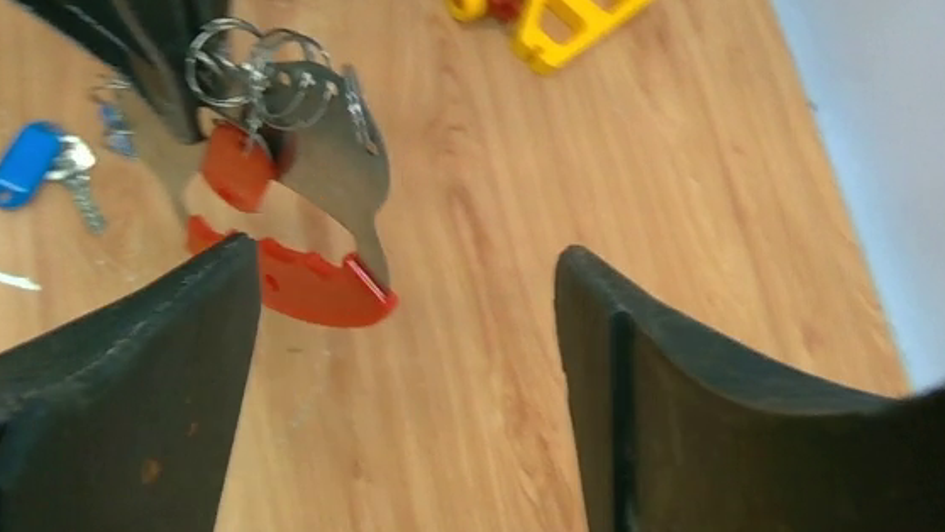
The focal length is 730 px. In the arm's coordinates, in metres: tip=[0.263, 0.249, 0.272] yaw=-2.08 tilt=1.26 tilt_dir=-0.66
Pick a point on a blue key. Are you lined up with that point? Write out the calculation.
Blue key: pixel (31, 156)
Going straight down, the gripper lands at: (217, 360)
Offset right in the picture: about -0.101 m
Offset up in the picture: about 0.093 m
Picture right, in the arm's axes = (cos(yaw), sin(yaw)) = (cos(-2.08), sin(-2.08)) = (-0.487, -0.873)
Picture up, in the arm's axes = (-sin(yaw), cos(yaw)) = (0.873, -0.487)
Move = offset right * picture right + offset up * picture up = -0.101 * (-0.487, -0.873) + 0.093 * (0.873, -0.487) = (0.130, 0.043) m
New position = tip + move = (0.263, 0.249) + (0.130, 0.043) = (0.393, 0.292) m
Length of the move = sqrt(0.130^2 + 0.043^2) = 0.137 m
Lined up (within 0.02 m)? 0.137 >= 0.02, so no
